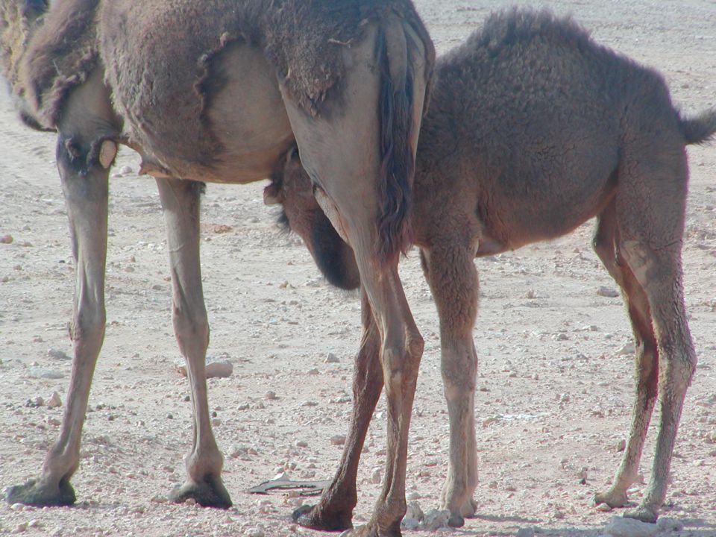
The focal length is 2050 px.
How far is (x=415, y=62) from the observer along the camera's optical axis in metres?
9.51

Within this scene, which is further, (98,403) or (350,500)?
(98,403)

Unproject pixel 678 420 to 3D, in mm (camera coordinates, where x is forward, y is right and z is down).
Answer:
(11422, 1783, 845)

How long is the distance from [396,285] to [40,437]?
146 inches

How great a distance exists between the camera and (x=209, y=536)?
9.70 metres

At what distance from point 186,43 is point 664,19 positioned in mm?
51994

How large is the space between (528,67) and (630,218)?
1165 millimetres

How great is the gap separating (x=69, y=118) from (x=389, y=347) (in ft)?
7.58

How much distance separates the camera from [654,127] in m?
11.7

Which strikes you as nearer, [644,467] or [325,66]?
[325,66]

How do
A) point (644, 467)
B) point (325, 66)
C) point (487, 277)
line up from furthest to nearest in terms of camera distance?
point (487, 277) → point (644, 467) → point (325, 66)

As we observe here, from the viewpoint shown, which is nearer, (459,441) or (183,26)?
(183,26)

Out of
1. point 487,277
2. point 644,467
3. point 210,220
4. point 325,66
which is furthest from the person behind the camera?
point 210,220

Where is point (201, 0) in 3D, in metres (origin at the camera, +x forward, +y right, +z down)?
(9.34, -0.71, -1.22)

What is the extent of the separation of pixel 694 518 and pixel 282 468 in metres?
3.11

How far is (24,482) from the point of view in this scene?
1115cm

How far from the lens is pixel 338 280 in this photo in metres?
11.7

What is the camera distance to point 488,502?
12008mm

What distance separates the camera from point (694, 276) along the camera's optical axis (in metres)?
24.1

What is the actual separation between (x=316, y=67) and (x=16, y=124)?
1333 inches

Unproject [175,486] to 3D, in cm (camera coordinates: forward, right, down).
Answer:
(1152, -102, 122)

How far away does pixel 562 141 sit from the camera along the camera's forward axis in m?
11.7

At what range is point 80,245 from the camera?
1109 centimetres
